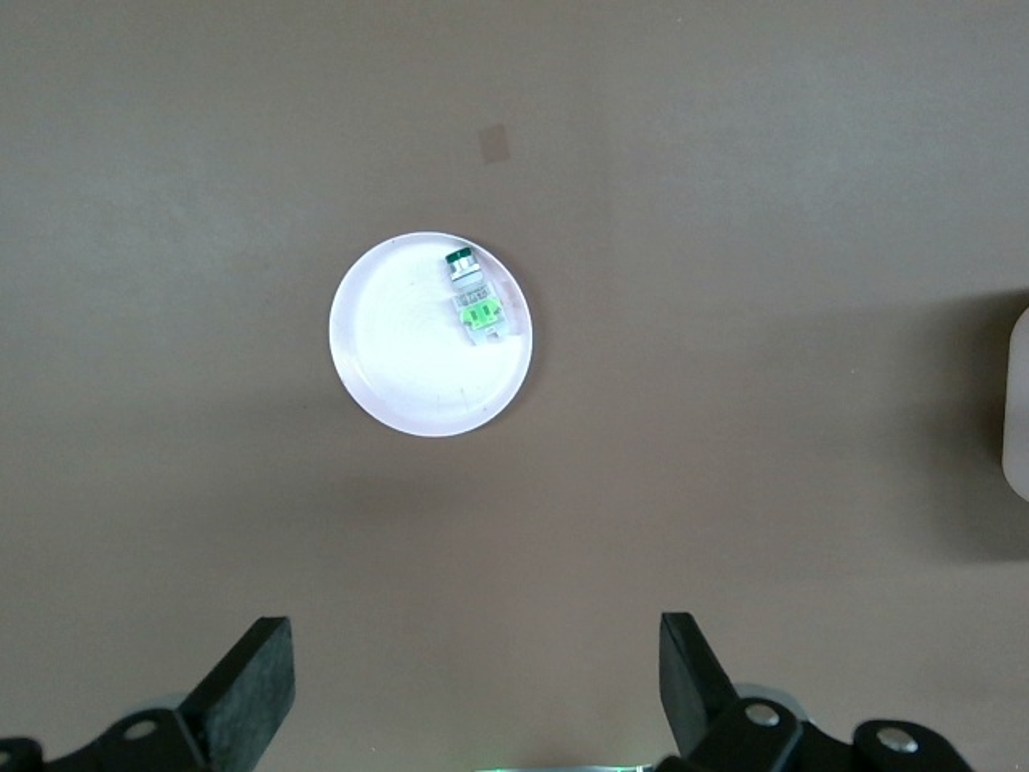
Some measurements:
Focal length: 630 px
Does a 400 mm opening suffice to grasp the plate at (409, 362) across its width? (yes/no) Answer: yes
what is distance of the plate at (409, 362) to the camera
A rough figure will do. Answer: 584 mm
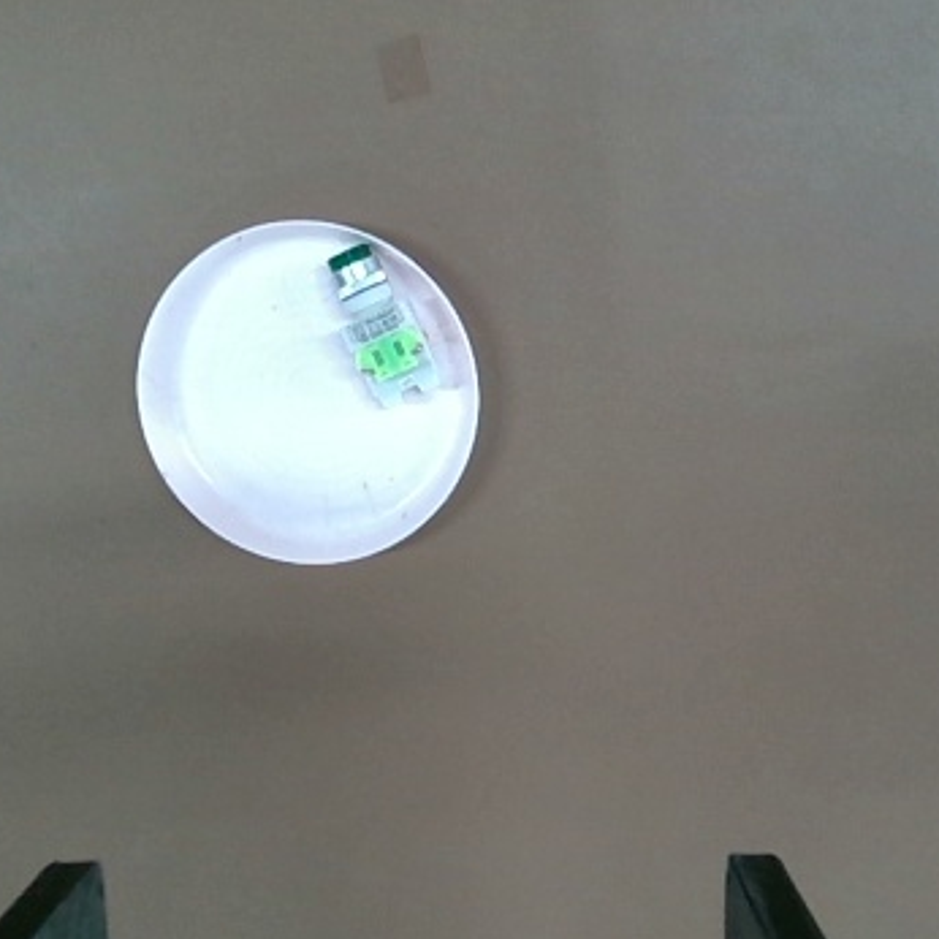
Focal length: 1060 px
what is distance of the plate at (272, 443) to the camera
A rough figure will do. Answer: 586 mm
